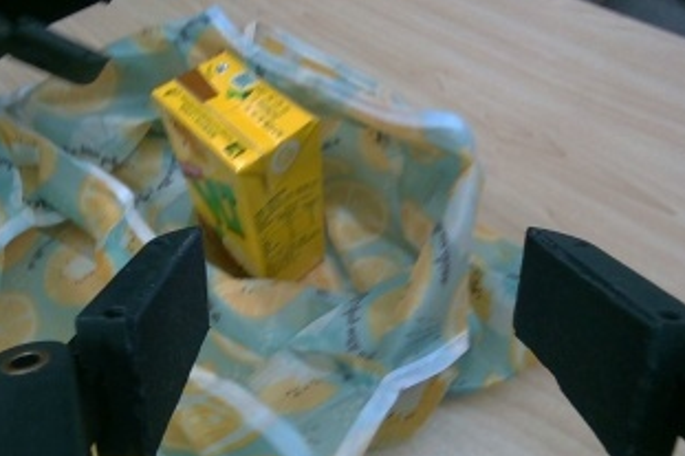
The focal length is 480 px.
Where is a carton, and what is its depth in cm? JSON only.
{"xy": [252, 170], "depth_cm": 17.9}
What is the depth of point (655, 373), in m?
0.07
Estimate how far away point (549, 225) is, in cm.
28.3
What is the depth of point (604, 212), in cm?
28.7
